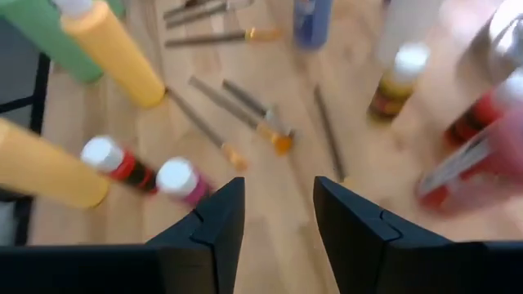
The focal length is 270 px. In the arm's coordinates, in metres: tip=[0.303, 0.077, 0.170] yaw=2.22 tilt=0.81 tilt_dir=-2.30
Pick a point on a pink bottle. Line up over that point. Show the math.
Pink bottle: at (176, 180)
Going straight down, the gripper lands at: (305, 237)
Offset right in the picture ≈ -0.095 m
Offset up in the picture ≈ 0.034 m
Picture right, in the arm's axes = (cos(yaw), sin(yaw)) = (cos(2.22), sin(2.22)) = (-0.605, 0.797)
Picture up, in the arm's axes = (-sin(yaw), cos(yaw)) = (-0.797, -0.605)
Move = offset right × picture right + offset up × picture up = -0.095 × (-0.605, 0.797) + 0.034 × (-0.797, -0.605) = (0.030, -0.096) m
Target = tip + move = (0.303, 0.077) + (0.030, -0.096) = (0.333, -0.019) m
Distance to move = √(0.030² + (-0.096)²) = 0.101 m
Lined up before moving (within 0.02 m)? 0.101 ≥ 0.02, so no
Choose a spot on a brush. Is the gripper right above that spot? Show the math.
Brush: at (238, 115)
Going straight down, the gripper lands at: (305, 237)
Offset right in the picture ≈ -0.076 m
Offset up in the picture ≈ 0.151 m
Picture right, in the arm's axes = (cos(yaw), sin(yaw)) = (cos(2.22), sin(2.22)) = (-0.605, 0.797)
Picture up, in the arm's axes = (-sin(yaw), cos(yaw)) = (-0.797, -0.605)
Move = offset right × picture right + offset up × picture up = -0.076 × (-0.605, 0.797) + 0.151 × (-0.797, -0.605) = (-0.074, -0.152) m
Target = tip + move = (0.303, 0.077) + (-0.074, -0.152) = (0.229, -0.075) m
Distance to move = √((-0.074)² + (-0.152)²) = 0.169 m
Lined up (within 0.02 m)? 0.169 ≥ 0.02, so no
